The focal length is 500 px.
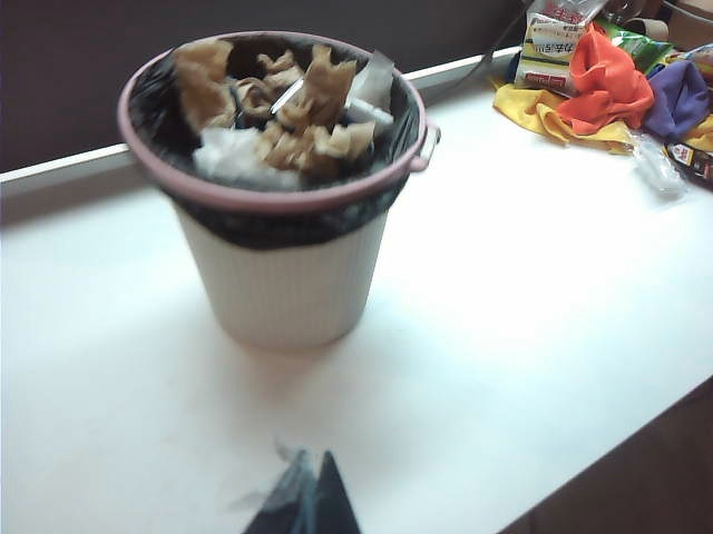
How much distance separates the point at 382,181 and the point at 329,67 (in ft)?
0.353

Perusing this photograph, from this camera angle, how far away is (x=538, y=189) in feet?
2.613

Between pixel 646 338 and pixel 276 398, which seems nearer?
pixel 276 398

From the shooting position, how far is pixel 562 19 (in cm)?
89.1

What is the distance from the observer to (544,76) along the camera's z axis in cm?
90.3

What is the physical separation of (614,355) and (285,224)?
0.450 meters

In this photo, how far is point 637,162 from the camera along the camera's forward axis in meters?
0.856

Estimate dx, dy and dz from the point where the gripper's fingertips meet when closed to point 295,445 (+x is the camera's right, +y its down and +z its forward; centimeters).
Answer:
(-6.0, 13.8, 40.8)

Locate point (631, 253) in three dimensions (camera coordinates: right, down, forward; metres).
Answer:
(0.375, -0.022, 0.720)

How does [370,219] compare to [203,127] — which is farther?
[203,127]

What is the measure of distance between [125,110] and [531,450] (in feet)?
1.603

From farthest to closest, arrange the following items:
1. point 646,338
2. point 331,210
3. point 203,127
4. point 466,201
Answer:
point 466,201 > point 646,338 > point 203,127 > point 331,210

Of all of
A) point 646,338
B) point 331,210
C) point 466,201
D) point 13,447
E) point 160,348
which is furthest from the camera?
point 466,201

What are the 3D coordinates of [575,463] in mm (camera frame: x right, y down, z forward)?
(212, 198, 515)

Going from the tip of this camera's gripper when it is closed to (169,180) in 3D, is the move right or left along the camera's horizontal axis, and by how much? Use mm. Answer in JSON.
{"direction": "left", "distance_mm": 131}

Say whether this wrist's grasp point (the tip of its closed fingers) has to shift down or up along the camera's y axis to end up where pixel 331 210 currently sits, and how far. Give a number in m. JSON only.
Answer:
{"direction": "up", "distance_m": 0.080}

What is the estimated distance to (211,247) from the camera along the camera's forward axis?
43.5 centimetres

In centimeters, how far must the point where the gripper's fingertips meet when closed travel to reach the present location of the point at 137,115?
38.5

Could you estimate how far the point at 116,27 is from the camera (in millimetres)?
635

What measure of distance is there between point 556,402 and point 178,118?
18.78 inches

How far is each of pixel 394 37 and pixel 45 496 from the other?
808 millimetres

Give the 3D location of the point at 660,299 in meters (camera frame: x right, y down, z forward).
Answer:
(0.386, 0.041, 0.667)

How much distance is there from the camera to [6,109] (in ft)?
2.072

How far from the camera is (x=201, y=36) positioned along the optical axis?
69.8 cm

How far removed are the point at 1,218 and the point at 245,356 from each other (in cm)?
39.4

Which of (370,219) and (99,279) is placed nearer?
(370,219)

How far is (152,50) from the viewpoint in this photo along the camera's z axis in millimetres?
677
